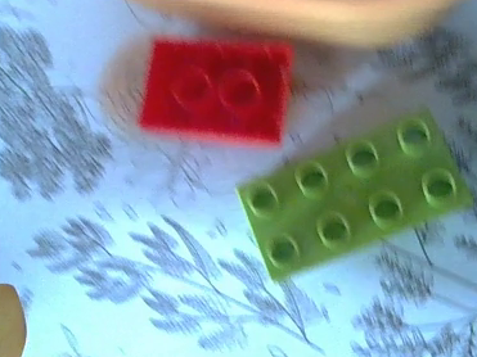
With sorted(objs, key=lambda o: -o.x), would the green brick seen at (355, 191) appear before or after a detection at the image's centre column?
Before
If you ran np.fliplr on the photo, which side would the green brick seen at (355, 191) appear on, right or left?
Left
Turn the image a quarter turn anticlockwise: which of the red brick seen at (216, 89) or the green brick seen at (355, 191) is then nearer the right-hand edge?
The green brick
